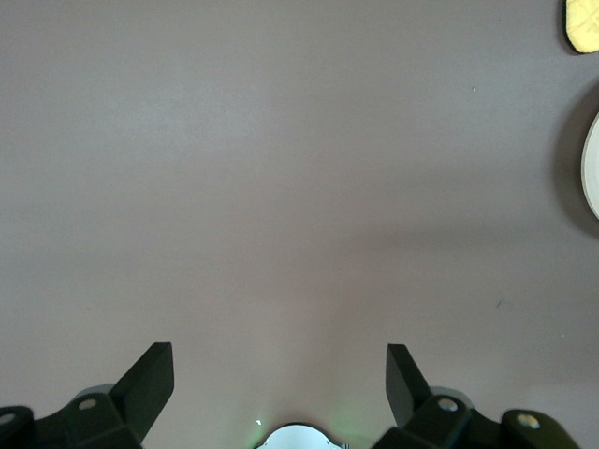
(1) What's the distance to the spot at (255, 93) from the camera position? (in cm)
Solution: Somewhere near 58.0 cm.
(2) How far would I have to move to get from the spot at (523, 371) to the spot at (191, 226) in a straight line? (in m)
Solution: Just about 0.677 m.
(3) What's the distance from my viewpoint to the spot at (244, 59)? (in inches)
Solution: It's roughly 22.4 in from the lens.
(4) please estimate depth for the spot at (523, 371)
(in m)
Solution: Estimated at 0.685 m.
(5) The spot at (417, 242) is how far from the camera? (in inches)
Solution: 24.9 in or so.
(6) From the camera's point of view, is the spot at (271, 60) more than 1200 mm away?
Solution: no
